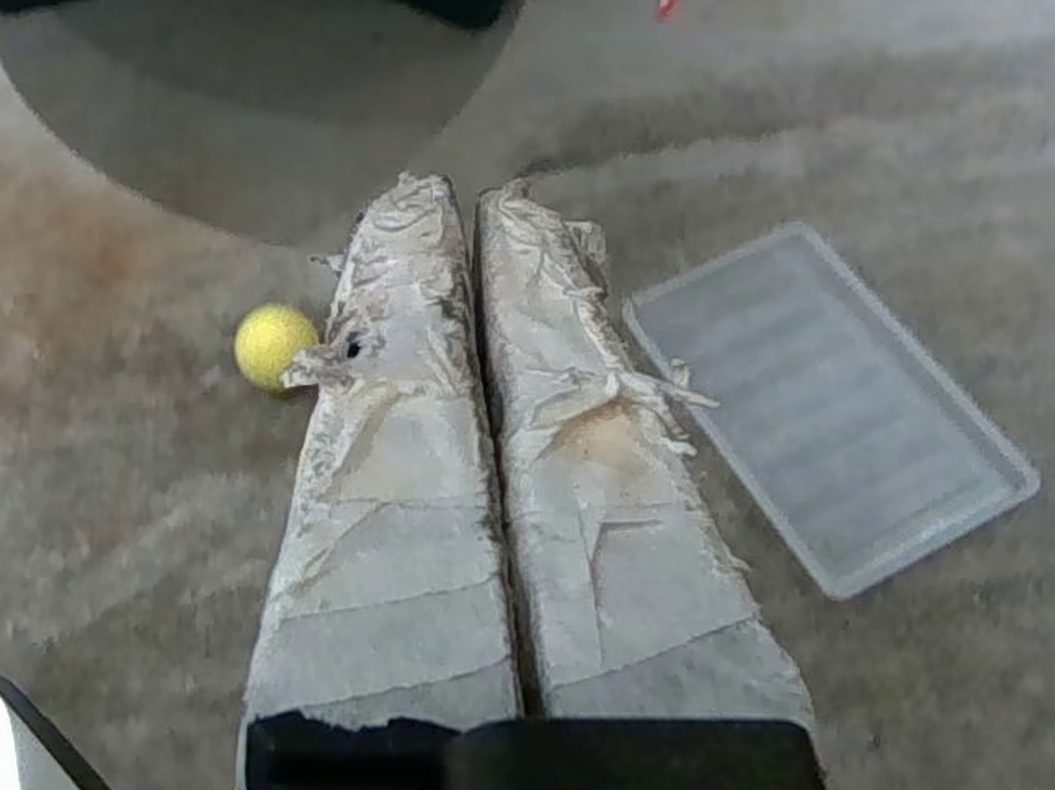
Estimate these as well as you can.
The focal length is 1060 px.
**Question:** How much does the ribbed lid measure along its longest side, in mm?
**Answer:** 273 mm

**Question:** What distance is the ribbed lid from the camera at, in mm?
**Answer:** 801 mm

